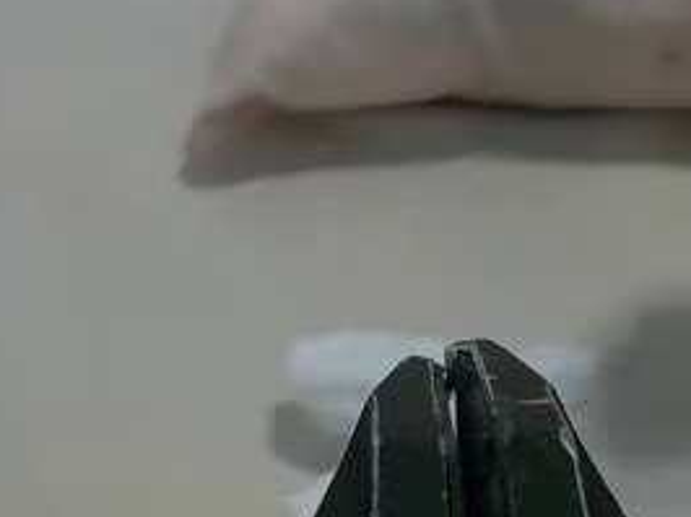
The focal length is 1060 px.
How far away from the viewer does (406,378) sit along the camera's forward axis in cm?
9.3

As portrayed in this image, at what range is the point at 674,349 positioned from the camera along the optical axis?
30.5 centimetres

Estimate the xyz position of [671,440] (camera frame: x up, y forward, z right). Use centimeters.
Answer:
(-4.9, 28.3, 8.7)

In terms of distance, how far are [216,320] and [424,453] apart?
0.27 m

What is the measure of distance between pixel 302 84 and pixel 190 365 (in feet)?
0.34

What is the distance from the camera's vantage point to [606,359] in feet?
1.00

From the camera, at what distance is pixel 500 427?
8.2cm

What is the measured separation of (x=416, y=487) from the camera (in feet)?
0.26

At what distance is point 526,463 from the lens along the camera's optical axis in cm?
7.9

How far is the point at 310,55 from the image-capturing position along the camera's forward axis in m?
0.35

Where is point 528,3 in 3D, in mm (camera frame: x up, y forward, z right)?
(79, 331, 57)

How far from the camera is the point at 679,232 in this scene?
338 millimetres

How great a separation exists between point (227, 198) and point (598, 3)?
152 mm

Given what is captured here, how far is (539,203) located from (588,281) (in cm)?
4.1

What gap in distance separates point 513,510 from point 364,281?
0.900ft

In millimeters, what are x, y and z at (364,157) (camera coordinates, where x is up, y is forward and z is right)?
(38, 400, 7)

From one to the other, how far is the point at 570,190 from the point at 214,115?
0.14 m

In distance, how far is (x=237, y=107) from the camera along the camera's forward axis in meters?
0.39
